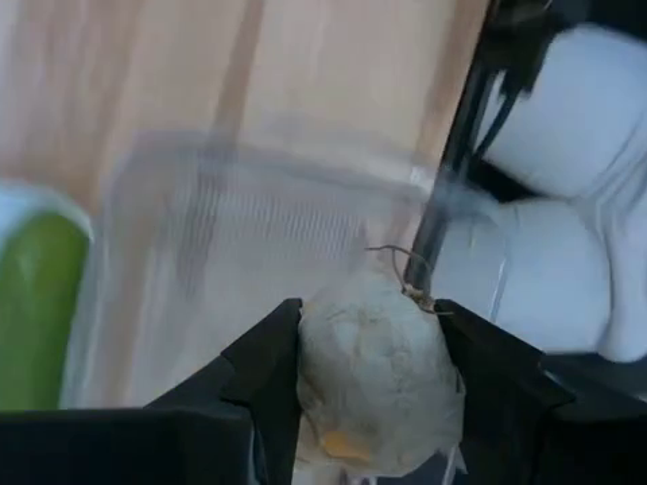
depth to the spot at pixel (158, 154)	21.9 centimeters
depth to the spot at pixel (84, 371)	22.3 centimeters
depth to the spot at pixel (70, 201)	20.8 centimeters
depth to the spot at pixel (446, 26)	26.5 centimeters
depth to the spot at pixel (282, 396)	7.4 centimeters
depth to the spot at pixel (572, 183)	55.1 centimeters
